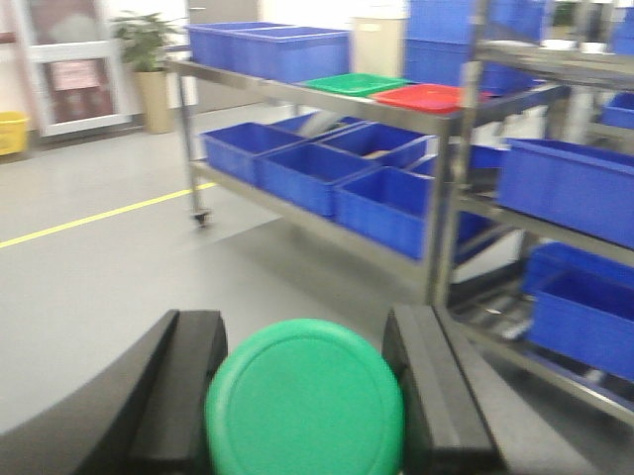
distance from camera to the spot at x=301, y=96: 66.7 inches
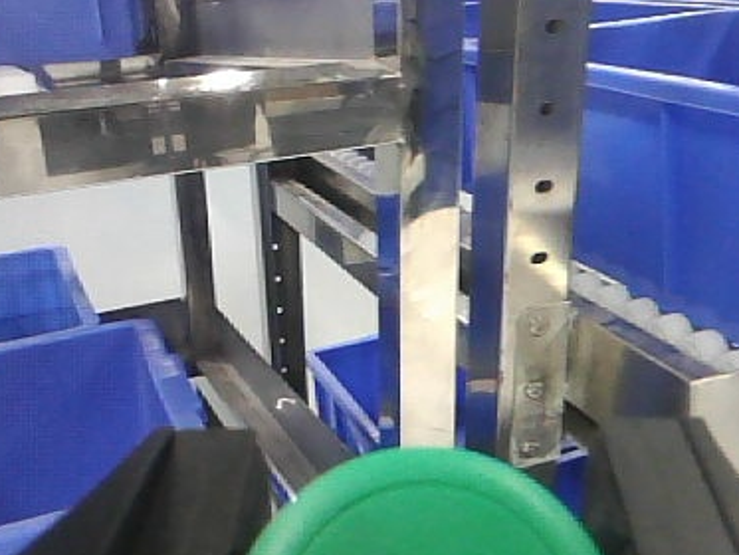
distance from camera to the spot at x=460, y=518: 3.7 inches
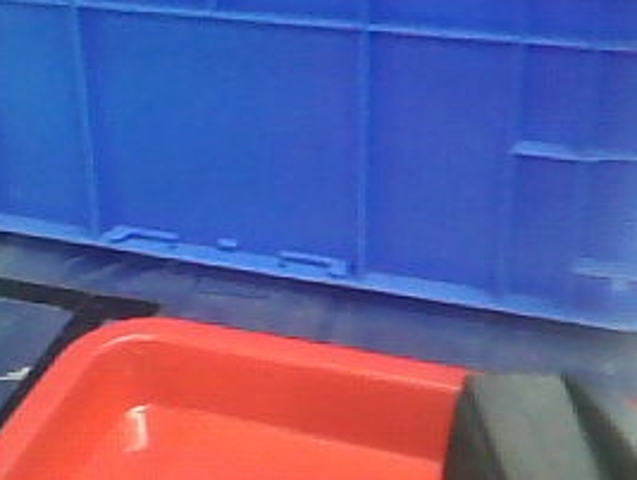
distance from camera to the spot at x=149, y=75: 20.8 inches
